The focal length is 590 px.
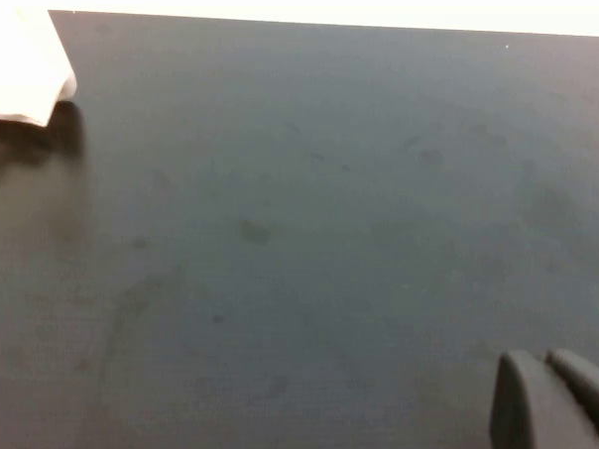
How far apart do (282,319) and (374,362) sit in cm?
4.7

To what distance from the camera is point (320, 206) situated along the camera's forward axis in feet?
1.153

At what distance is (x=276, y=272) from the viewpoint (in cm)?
30.7

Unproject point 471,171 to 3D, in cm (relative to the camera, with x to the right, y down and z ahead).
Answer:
(11.4, -3.5, 39.9)

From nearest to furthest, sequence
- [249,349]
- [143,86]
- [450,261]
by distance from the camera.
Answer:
[249,349] → [450,261] → [143,86]

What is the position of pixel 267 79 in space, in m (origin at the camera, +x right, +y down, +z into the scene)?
(-0.025, -0.111, 0.456)

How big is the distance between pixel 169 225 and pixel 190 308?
5.9cm

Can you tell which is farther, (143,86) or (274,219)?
(143,86)

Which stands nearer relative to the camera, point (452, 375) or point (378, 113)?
point (452, 375)

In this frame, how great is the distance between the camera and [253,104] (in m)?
0.427

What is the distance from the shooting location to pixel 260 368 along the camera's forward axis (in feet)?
0.863

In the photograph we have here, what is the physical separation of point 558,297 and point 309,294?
134mm

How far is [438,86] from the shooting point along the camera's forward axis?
485 mm

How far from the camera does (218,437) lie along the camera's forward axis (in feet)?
0.779

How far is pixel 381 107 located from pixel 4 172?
0.851ft

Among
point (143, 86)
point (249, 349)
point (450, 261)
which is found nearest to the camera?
point (249, 349)

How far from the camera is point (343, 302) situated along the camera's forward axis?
298 mm

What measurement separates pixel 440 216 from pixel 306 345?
13.2 centimetres

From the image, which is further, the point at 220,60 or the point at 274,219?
the point at 220,60

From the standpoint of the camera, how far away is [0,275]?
28.1cm

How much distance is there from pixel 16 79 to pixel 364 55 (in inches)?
10.86

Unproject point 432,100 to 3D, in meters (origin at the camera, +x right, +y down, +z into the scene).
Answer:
(0.103, -0.096, 0.466)

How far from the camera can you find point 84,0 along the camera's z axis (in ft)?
1.837
